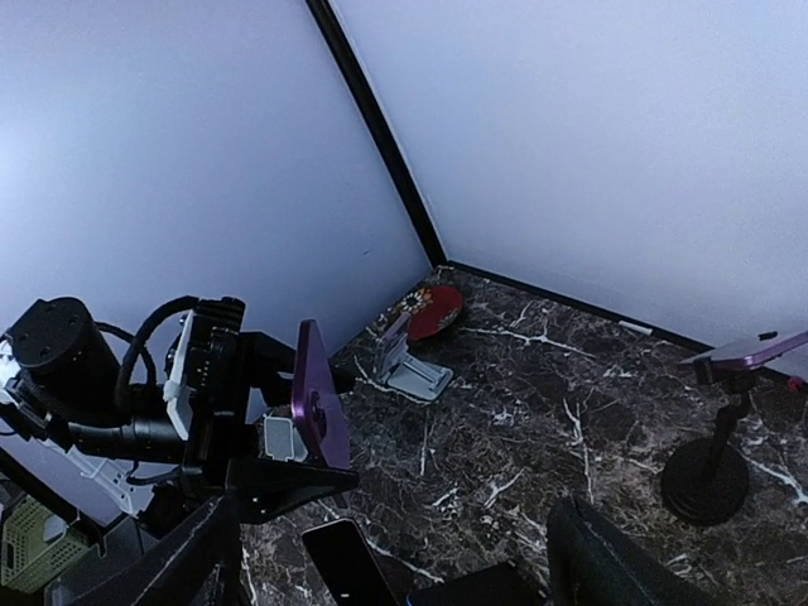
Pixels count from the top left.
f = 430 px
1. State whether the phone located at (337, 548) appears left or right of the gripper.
left
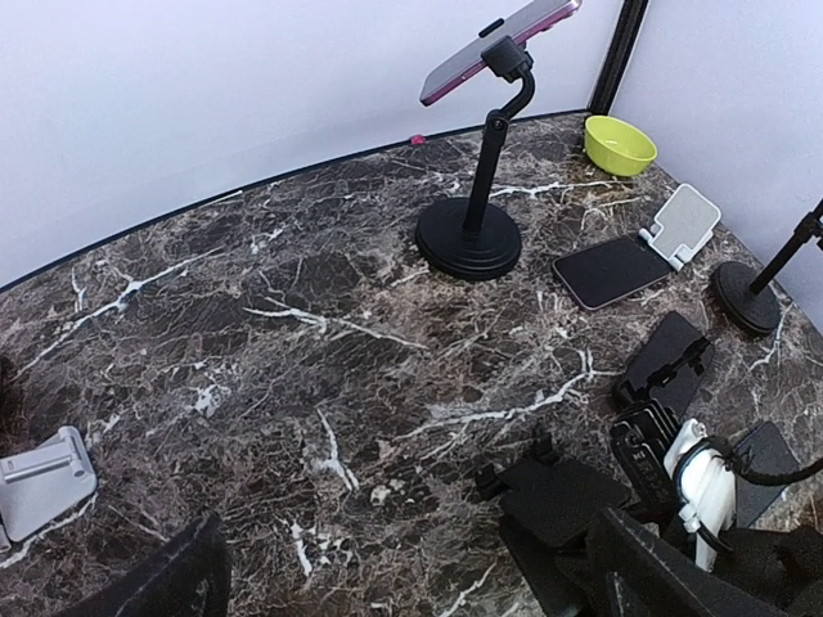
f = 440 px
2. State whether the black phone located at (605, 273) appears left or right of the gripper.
right
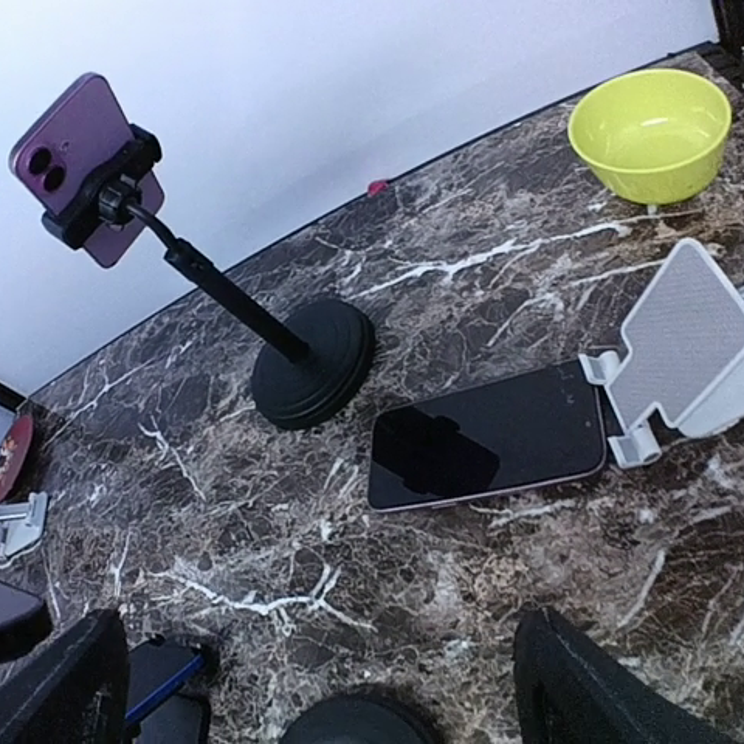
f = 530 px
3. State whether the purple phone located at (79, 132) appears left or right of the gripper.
left
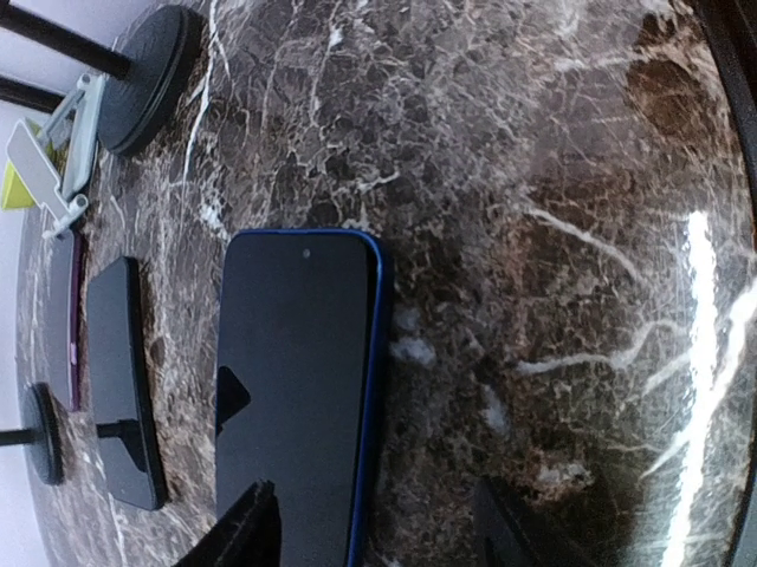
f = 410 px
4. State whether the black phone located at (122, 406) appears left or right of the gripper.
left
